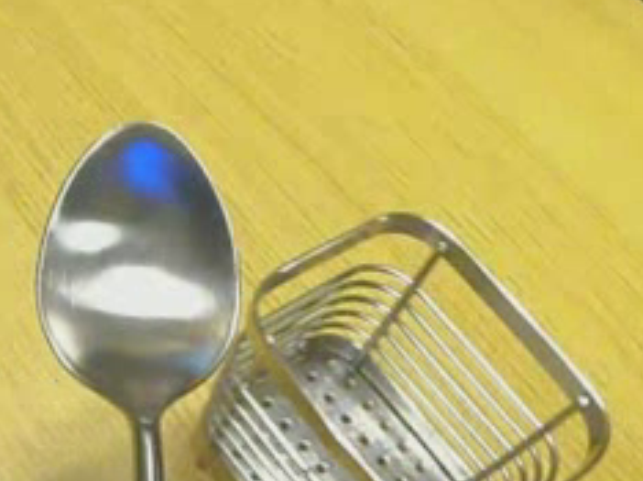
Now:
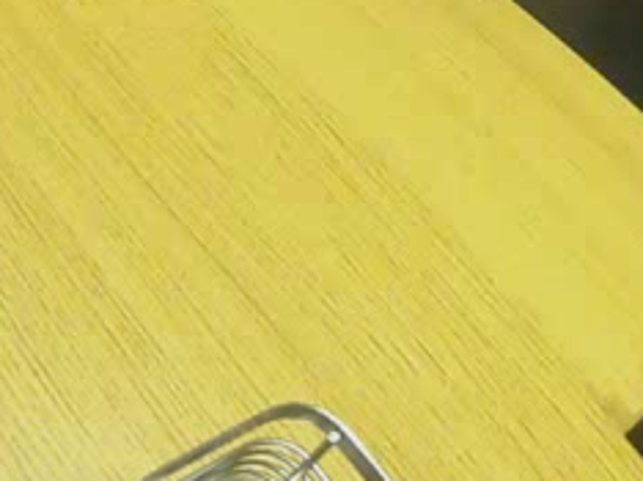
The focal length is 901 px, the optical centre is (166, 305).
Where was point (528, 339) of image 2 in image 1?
[595, 220]
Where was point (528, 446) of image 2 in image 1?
[606, 316]
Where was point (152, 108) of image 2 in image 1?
[219, 14]
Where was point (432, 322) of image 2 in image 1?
[504, 202]
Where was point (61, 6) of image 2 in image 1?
out of view
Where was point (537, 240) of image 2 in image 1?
[594, 134]
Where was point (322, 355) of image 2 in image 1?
hidden
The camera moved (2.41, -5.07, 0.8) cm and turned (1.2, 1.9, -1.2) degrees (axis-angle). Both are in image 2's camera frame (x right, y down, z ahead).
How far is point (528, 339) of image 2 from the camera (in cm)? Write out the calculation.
Same point in image 1: (595, 220)
Lens distortion: too large to triangulate
Depth ~ 38.4 cm
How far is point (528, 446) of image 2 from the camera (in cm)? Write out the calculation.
Same point in image 1: (606, 316)
Lens distortion: too large to triangulate
Depth ~ 34.8 cm
